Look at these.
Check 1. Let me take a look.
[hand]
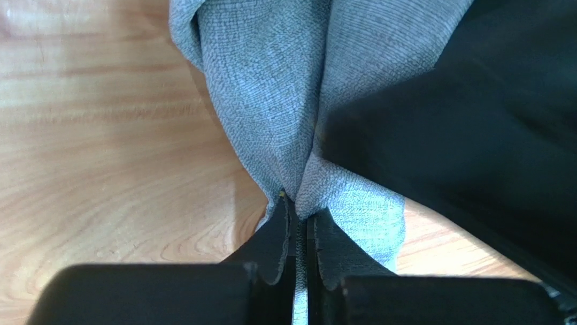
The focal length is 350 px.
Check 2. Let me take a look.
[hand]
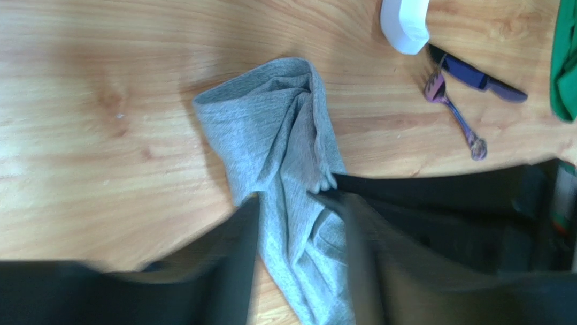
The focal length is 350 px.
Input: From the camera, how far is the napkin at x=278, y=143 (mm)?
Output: 218 mm
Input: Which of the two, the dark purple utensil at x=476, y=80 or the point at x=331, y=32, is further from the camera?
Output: the dark purple utensil at x=476, y=80
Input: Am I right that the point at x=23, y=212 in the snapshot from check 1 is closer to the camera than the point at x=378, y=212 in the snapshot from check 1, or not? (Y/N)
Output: Y
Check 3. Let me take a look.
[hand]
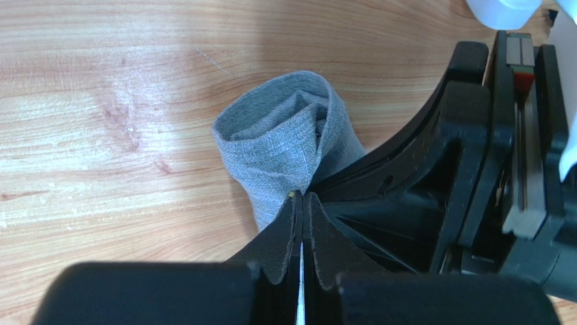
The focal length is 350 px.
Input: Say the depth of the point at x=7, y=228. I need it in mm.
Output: 186 mm
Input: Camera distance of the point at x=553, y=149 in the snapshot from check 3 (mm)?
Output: 81 mm
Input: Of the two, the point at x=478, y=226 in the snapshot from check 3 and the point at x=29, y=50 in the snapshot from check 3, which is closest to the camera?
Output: the point at x=478, y=226 in the snapshot from check 3
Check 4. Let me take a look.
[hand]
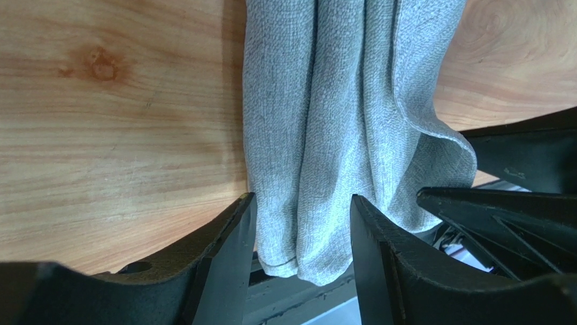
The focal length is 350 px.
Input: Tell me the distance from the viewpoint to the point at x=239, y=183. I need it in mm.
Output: 164 mm
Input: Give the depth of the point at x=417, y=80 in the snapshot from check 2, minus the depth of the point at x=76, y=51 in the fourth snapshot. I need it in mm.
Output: 214 mm
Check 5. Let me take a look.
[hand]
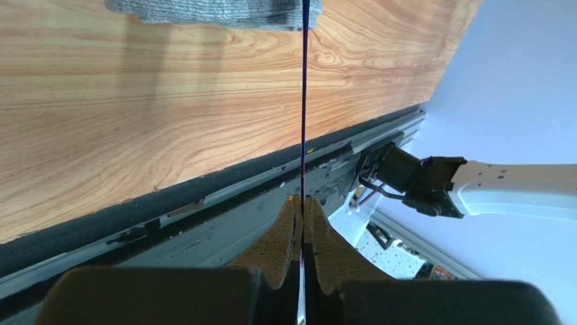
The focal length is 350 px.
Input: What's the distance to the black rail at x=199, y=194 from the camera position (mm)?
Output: 233 mm
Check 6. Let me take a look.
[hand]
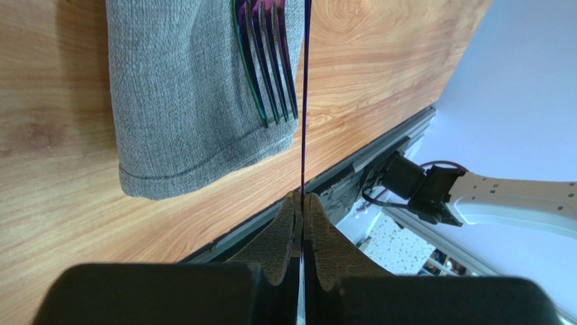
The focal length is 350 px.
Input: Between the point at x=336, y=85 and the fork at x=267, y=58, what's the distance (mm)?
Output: 142 mm
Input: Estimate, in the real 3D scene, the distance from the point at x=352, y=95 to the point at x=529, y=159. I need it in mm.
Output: 604 mm
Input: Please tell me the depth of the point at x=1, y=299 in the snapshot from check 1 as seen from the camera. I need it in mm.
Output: 130 mm
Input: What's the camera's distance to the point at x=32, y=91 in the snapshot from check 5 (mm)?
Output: 107 mm
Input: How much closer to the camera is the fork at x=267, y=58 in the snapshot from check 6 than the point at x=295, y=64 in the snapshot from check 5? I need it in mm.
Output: 79 mm
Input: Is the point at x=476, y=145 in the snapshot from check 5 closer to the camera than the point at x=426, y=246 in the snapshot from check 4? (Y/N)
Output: N
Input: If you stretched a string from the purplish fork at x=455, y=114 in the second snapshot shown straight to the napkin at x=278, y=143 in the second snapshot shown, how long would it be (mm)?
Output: 220 mm
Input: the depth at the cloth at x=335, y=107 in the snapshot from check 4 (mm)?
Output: 125 mm
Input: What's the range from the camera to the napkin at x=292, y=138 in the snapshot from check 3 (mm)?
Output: 148 mm
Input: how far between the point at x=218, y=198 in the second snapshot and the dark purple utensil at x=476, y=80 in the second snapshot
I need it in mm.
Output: 282 mm
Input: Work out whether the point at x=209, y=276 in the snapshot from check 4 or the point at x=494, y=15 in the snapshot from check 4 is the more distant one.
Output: the point at x=494, y=15 in the snapshot from check 4
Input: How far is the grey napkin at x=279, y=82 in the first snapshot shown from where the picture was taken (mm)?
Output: 112 mm
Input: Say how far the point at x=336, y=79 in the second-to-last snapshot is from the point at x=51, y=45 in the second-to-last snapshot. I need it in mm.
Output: 212 mm
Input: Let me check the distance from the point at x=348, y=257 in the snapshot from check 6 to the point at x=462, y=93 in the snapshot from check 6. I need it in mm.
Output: 778 mm
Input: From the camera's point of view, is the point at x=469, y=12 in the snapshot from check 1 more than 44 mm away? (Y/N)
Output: Y
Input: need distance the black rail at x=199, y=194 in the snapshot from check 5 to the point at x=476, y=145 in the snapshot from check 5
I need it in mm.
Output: 696 mm
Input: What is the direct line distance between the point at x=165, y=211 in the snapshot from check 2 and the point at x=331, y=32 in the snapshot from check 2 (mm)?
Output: 164 mm
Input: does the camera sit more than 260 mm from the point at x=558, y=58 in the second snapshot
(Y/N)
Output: Y
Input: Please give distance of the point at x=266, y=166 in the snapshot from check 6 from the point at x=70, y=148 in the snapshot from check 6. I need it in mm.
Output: 143 mm
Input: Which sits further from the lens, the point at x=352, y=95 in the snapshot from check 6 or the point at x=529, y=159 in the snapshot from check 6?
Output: the point at x=529, y=159 in the snapshot from check 6
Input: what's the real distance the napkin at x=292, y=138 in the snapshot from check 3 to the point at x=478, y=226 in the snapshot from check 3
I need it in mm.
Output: 77 mm
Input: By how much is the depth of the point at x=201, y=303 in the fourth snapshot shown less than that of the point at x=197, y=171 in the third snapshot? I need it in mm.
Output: 126 mm
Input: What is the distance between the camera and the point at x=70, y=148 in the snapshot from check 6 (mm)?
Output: 123 mm
